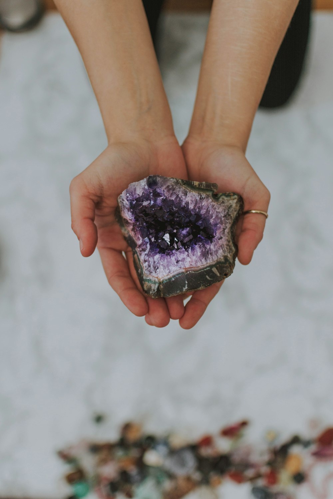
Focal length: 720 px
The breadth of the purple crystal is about 10 centimeters.
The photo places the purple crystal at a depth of 59 centimeters.
